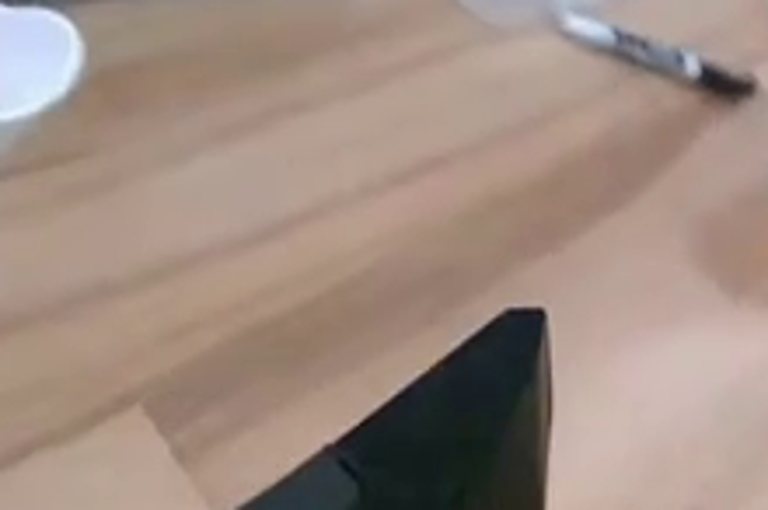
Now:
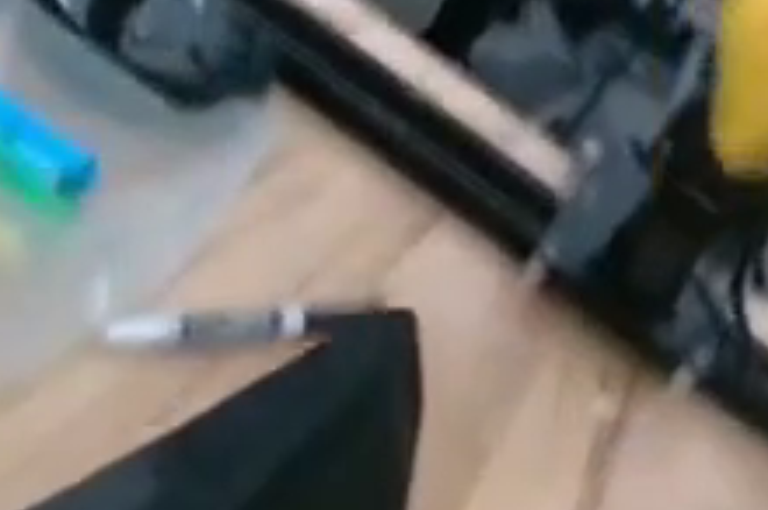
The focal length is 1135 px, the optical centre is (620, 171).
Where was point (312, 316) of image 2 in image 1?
[705, 69]
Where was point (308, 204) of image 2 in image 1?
out of view
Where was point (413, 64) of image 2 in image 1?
out of view
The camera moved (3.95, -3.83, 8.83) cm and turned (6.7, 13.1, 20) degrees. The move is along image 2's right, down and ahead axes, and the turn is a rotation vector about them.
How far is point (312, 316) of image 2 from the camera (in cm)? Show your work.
Match in image 1: (705, 69)
Lens distortion: small
Corrected for the turn = (705, 69) rotated by (-6.7, -13.1, -20) degrees = (432, 222)
Disparity in x = 432 − 312 = 120 px
Pixels from centre = 432 − 620 = -188 px
Depth = (focal length × move right − pixels from centre × move ahead) ÷ disparity = (1135 × 3.95 − (-188) × 8.83) ÷ 120 = (4483.25 − (-1660.04)) ÷ 120 = 6143.29 ÷ 120 = 51.2 cm
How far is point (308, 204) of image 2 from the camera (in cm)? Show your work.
Match in image 1: out of view, so can't triangulate
Depth ≈ 58.6 cm
